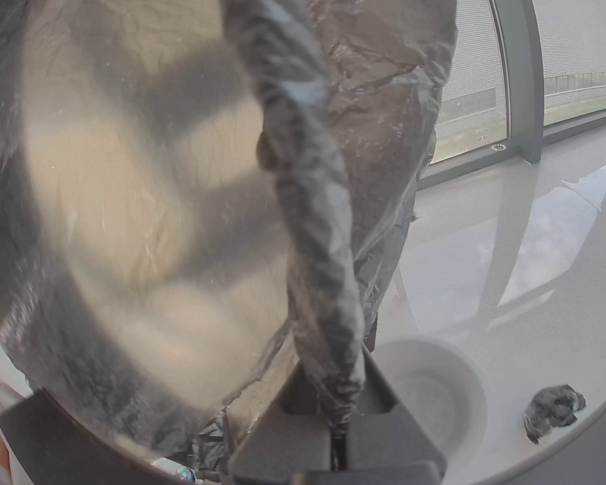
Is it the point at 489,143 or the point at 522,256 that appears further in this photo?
the point at 489,143

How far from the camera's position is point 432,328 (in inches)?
17.70

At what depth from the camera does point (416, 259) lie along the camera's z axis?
605mm

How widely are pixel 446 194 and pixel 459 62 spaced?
1.746 ft

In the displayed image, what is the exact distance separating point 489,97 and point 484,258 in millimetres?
693

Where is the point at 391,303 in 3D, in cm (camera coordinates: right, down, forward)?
(24.5, 17.7, 55.6)

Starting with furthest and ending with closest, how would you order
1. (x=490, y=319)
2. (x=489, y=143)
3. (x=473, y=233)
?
(x=489, y=143) > (x=473, y=233) > (x=490, y=319)

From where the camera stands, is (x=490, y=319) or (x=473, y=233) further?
(x=473, y=233)

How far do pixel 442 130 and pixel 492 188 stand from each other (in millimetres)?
315

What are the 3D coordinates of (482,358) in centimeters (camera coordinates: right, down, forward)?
(38.6, 27.1, 33.9)

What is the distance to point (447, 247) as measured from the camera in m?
0.57

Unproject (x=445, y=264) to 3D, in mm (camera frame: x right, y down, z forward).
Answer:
(417, 71, 539)

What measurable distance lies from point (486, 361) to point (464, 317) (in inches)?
4.73

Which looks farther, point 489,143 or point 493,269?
point 489,143

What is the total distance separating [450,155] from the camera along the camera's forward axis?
741 millimetres

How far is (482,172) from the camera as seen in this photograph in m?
0.67

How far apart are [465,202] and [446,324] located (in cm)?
47.5

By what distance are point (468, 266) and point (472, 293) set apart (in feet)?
0.29

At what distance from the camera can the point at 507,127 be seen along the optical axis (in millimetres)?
595

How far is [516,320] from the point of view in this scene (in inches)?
13.16

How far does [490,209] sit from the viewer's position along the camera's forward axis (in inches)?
21.92

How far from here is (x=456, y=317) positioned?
1.415 feet

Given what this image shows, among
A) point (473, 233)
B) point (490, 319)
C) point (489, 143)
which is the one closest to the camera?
point (490, 319)
